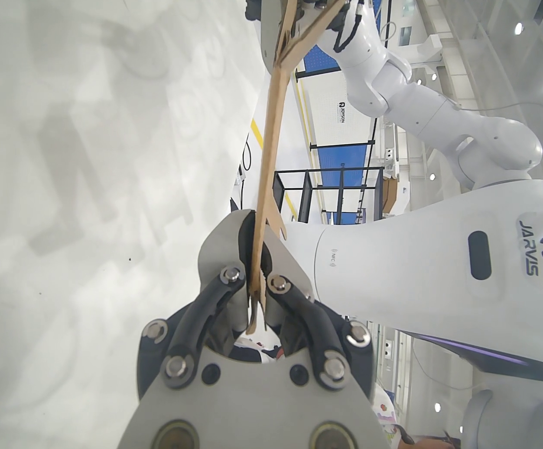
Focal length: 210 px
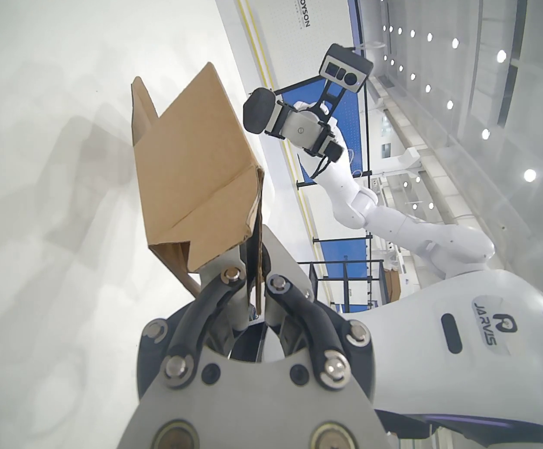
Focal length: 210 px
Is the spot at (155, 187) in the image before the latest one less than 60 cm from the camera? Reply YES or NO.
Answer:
YES.
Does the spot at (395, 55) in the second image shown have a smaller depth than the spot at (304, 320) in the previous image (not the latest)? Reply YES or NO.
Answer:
NO.
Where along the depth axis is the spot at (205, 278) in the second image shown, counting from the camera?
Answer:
9.4 cm.
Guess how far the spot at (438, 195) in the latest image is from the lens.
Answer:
485.7 cm.
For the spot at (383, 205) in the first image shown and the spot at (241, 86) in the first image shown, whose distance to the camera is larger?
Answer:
The spot at (383, 205) in the first image shown.
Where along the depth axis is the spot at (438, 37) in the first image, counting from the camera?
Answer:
400.6 cm.
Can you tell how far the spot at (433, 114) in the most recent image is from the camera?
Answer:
498.3 cm.
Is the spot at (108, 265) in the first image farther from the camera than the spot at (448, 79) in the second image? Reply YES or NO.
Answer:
NO.
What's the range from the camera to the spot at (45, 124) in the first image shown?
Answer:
13.4 cm.
